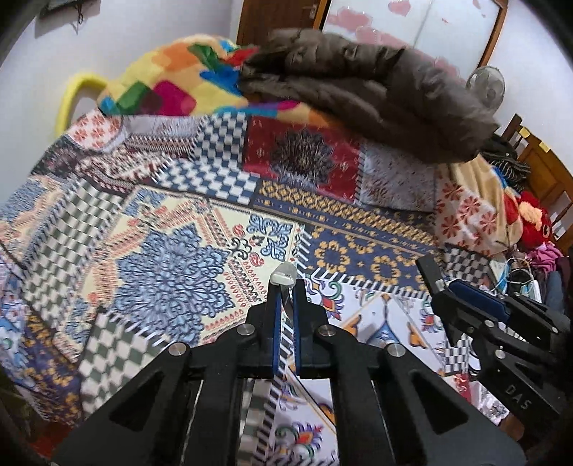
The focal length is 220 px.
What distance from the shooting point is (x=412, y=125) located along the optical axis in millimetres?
281

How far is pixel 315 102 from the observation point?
33.3 cm

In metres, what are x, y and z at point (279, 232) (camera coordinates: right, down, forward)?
(-0.008, 0.000, 0.254)

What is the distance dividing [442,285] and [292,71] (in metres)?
0.461

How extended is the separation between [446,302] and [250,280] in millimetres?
173

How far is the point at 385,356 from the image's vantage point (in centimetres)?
6.2

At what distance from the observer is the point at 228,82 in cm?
45.1

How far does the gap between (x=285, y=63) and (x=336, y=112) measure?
204 millimetres

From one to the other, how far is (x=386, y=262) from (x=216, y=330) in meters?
0.212

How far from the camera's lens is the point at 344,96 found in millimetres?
306

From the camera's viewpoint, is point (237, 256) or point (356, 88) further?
point (356, 88)

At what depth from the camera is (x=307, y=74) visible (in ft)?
1.126

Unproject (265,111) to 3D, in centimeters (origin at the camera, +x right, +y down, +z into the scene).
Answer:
(-3.6, -20.6, 33.7)

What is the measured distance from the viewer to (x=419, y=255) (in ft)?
0.903

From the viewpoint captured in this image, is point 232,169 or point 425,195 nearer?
point 232,169

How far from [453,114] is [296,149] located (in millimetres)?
262

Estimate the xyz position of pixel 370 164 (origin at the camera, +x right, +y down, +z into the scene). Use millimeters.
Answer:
(142, -116, 344)

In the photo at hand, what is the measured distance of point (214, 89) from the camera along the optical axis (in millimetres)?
421

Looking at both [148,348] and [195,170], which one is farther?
[195,170]

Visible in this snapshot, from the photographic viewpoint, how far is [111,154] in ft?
1.131

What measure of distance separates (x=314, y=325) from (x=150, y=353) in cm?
16.7

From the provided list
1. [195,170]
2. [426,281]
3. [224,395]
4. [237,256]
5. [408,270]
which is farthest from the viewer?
[195,170]

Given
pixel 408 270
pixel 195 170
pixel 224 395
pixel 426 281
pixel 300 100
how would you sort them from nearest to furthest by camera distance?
1. pixel 224 395
2. pixel 426 281
3. pixel 408 270
4. pixel 195 170
5. pixel 300 100
